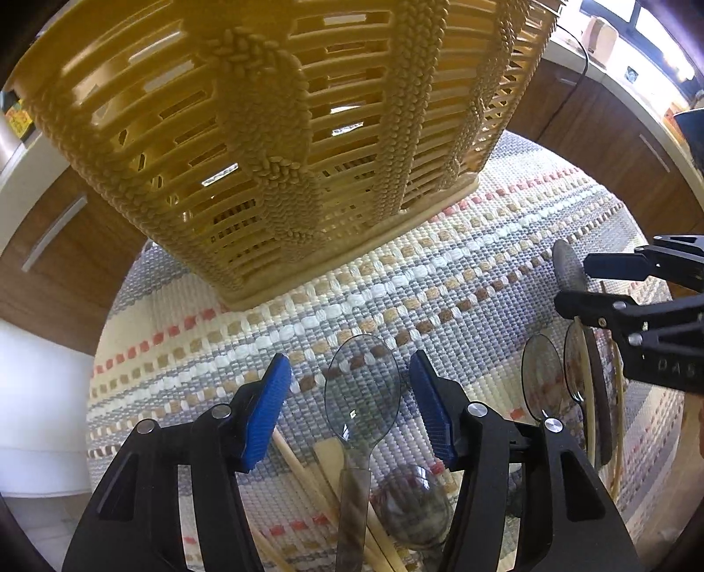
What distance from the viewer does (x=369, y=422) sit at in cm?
11.8

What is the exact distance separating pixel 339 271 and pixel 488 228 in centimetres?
9.9

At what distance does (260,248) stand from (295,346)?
0.05m

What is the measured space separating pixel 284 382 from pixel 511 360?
11.8 cm

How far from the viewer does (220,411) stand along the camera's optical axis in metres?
0.07

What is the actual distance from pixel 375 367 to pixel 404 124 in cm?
10.4

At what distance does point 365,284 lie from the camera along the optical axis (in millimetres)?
141

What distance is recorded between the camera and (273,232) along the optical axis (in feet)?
0.32

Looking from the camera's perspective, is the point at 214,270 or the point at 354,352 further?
the point at 354,352

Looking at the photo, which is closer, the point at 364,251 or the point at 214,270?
the point at 214,270

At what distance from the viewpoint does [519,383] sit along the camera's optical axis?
0.401ft

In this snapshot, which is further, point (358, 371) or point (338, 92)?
point (358, 371)

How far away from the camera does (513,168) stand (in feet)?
0.57

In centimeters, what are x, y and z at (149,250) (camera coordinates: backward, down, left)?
(-14.9, -2.9, 14.1)

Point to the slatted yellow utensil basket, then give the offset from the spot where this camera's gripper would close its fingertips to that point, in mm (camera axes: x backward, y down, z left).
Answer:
(273, 132), offset (74, -74, 19)

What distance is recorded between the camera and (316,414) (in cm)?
11.9

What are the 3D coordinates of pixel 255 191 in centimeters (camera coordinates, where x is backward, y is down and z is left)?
(-7.3, -3.0, 2.9)

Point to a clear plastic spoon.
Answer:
(361, 392)

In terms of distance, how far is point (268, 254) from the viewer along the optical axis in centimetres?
11.0
